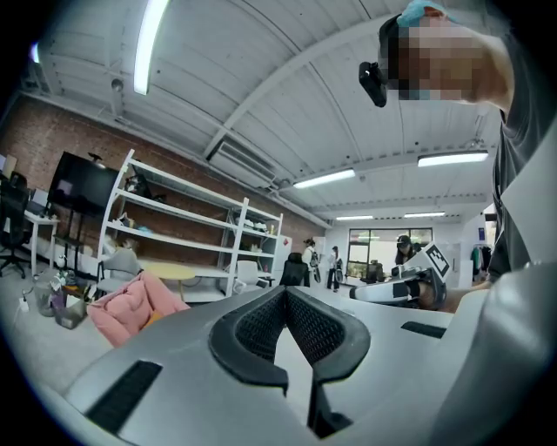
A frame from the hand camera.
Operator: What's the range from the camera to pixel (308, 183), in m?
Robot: 2.488 m
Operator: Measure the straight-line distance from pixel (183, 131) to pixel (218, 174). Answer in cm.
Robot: 115.0 cm
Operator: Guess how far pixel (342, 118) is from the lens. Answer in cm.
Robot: 136.6 cm
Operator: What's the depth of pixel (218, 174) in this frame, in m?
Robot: 2.675 m
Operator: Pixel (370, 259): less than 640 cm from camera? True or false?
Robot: True
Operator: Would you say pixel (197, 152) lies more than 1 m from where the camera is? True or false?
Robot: True
